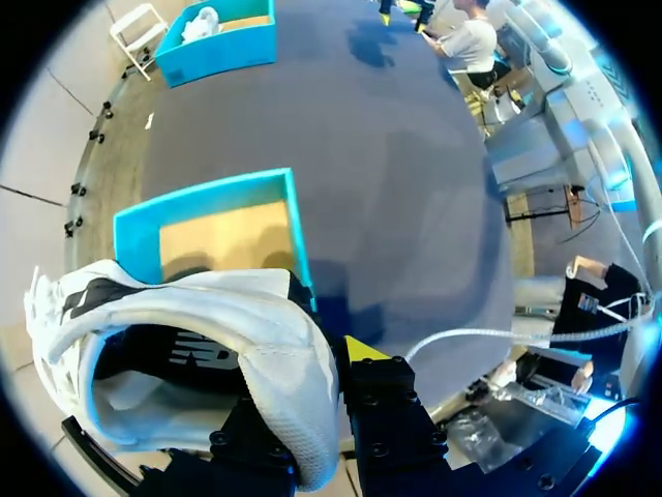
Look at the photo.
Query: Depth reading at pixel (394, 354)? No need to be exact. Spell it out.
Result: forty-four centimetres
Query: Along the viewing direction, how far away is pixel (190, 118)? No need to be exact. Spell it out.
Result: thirty-seven centimetres
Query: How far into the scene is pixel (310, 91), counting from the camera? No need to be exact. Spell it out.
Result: forty-two centimetres
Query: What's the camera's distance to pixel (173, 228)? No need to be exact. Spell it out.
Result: thirty-five centimetres
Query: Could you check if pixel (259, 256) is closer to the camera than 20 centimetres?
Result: no
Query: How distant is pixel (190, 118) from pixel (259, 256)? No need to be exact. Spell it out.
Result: thirty-eight centimetres
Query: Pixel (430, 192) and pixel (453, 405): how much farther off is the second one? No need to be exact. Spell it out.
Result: ninety-one centimetres
